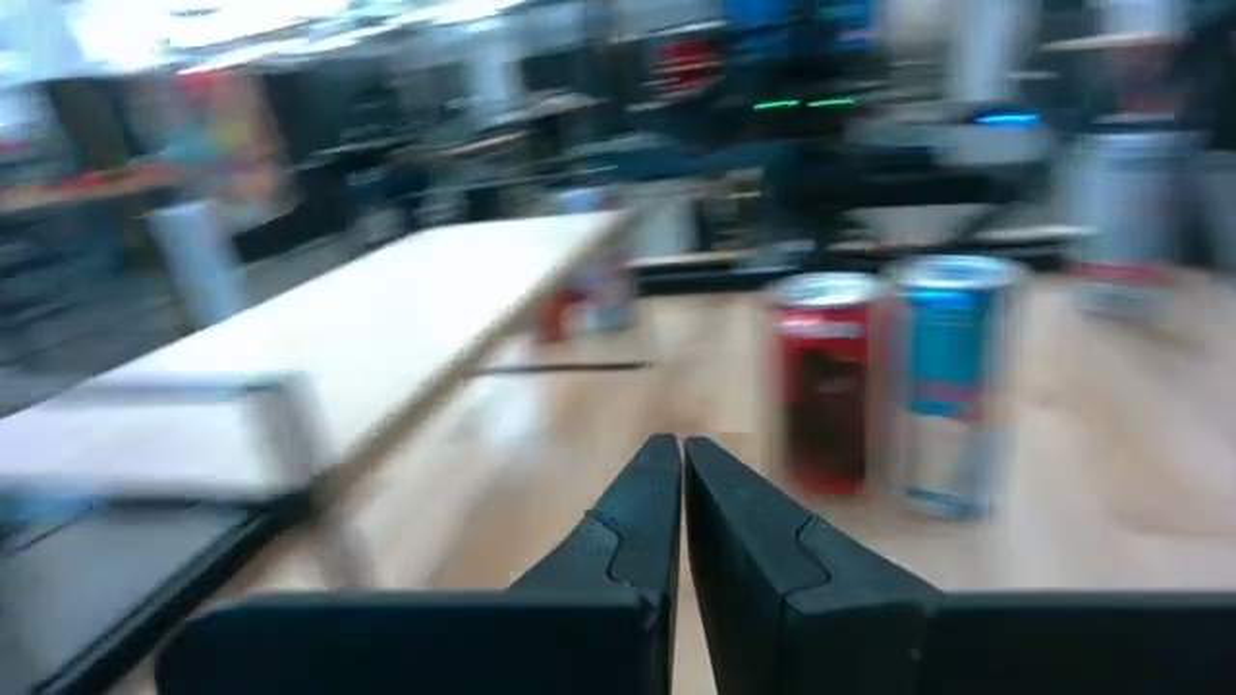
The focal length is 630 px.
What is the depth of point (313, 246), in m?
3.914
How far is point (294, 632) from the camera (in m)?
0.035
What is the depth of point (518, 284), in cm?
35.3
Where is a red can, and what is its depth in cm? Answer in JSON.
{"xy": [825, 302], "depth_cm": 32.2}
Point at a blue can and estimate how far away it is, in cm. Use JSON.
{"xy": [958, 292], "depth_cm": 28.7}
